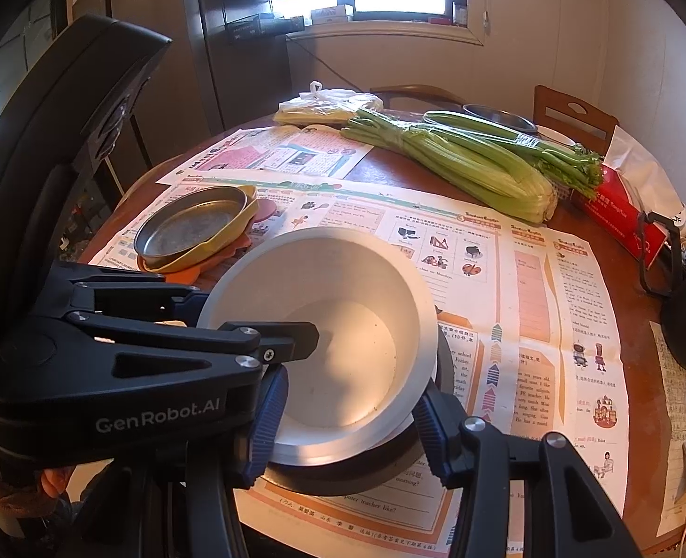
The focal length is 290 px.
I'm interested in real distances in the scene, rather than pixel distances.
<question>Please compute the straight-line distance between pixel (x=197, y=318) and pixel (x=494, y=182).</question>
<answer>34.7 centimetres.</answer>
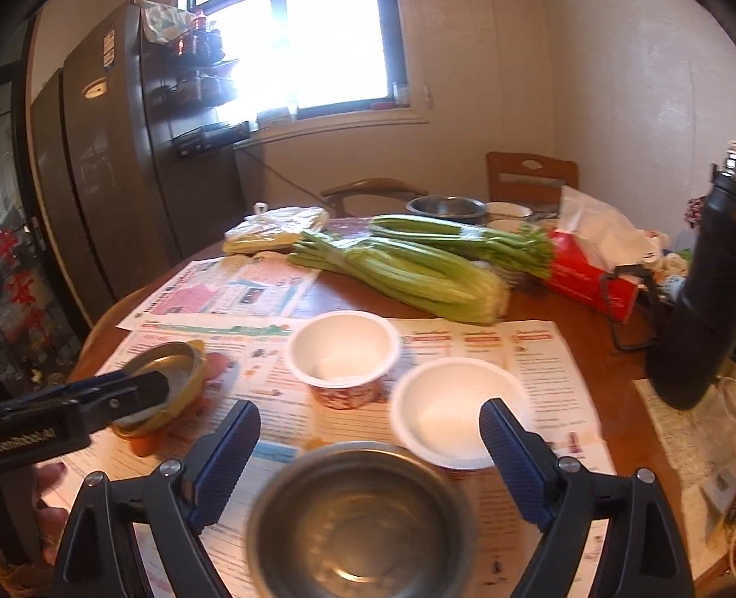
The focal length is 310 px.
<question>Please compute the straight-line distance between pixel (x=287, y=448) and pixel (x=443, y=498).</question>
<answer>14.3 centimetres.</answer>
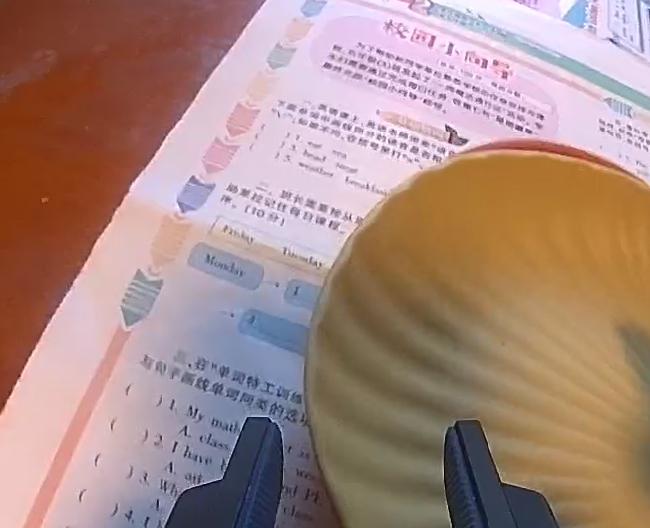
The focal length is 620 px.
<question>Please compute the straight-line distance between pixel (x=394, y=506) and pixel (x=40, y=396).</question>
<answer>9.7 centimetres.</answer>
